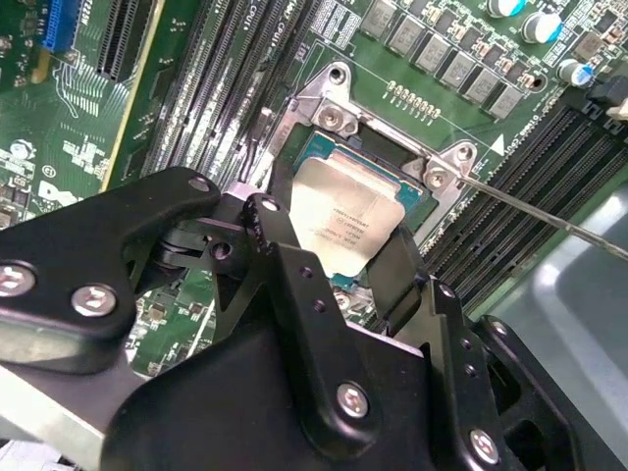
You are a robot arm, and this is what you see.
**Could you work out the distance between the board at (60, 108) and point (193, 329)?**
11.7 centimetres

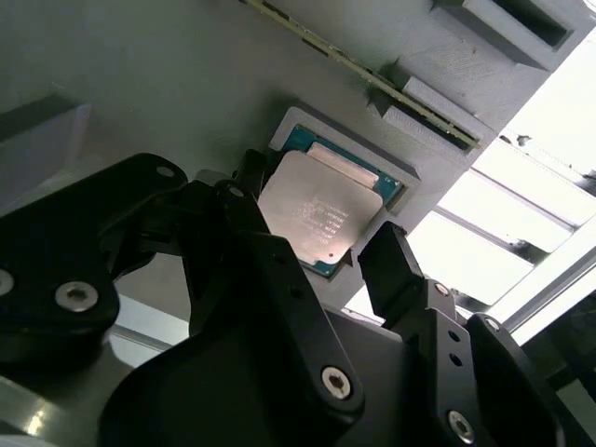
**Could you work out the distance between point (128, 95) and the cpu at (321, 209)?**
8.6 centimetres

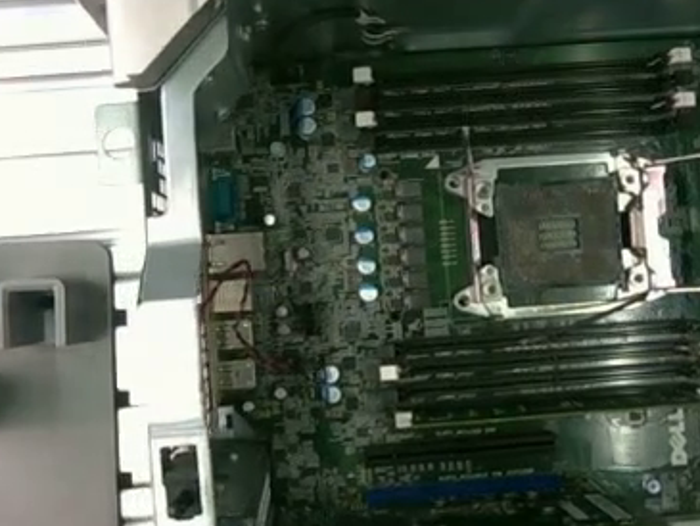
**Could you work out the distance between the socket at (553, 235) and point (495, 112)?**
6.4 centimetres

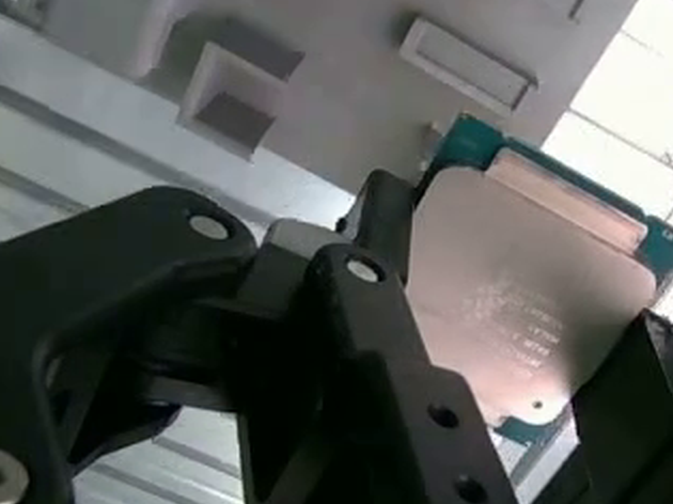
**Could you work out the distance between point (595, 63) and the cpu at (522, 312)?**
23.9 centimetres

